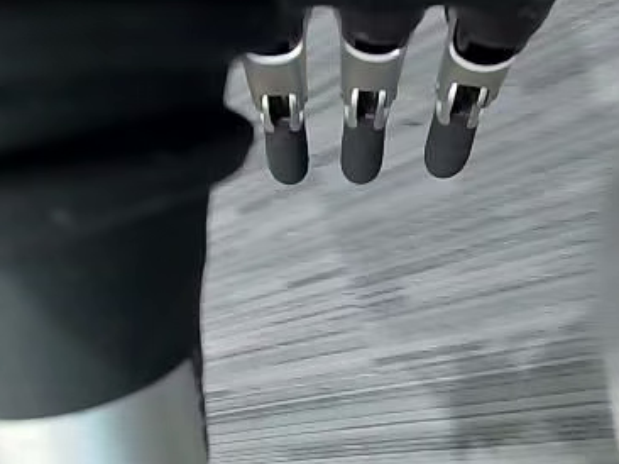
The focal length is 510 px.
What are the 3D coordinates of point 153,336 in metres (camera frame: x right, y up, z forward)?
(-0.021, -0.014, 0.068)

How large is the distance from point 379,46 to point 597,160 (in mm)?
448

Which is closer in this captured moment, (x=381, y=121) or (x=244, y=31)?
(x=244, y=31)

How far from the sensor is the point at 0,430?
64 mm

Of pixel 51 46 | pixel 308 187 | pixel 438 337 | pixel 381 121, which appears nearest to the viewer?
pixel 51 46

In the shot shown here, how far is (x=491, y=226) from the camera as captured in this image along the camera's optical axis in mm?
557

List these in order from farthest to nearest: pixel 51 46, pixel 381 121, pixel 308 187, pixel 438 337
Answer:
pixel 308 187
pixel 438 337
pixel 381 121
pixel 51 46

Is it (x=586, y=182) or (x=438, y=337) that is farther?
(x=438, y=337)

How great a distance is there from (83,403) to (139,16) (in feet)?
0.150

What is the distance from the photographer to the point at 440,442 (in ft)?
1.903

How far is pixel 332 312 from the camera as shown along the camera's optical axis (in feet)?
2.182

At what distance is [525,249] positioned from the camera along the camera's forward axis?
537mm

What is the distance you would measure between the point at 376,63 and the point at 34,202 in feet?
0.373

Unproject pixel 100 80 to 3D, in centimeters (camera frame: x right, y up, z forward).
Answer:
(-2.1, 1.5, 5.4)

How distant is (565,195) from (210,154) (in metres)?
0.530

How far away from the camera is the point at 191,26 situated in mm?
57

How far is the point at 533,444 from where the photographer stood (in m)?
0.525

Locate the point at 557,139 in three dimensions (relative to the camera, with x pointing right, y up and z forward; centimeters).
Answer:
(25.0, 9.2, 52.2)

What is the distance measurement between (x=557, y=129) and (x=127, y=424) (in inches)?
21.51

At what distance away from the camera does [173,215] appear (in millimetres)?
64

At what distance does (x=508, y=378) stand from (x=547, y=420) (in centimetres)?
5.8

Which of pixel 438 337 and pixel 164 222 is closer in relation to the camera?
pixel 164 222

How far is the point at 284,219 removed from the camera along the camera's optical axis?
0.714m
